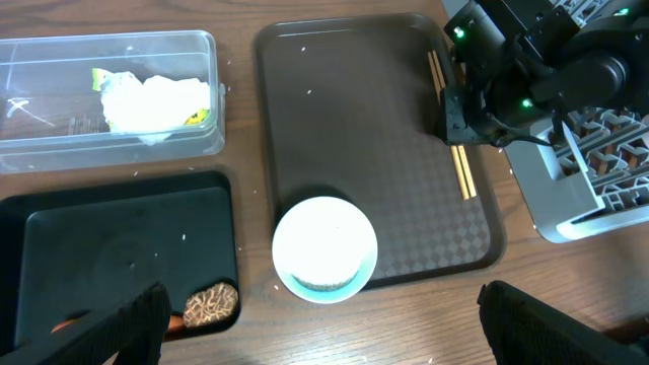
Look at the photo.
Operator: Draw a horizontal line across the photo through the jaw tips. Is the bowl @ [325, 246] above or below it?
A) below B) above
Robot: B
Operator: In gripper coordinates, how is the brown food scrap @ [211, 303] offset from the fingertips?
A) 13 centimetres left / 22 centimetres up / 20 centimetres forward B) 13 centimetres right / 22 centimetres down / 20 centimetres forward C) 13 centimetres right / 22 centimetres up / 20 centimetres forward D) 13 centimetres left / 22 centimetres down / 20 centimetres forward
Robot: D
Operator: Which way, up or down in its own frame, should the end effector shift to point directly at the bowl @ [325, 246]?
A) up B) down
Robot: B
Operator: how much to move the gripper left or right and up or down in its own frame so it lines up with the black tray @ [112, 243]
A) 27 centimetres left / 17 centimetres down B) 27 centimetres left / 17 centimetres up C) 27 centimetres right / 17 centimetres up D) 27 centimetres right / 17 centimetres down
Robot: A
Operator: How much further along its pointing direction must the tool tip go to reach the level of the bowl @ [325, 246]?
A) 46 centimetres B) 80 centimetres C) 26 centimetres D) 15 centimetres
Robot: C
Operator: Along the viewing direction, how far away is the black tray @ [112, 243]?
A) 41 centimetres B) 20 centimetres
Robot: A
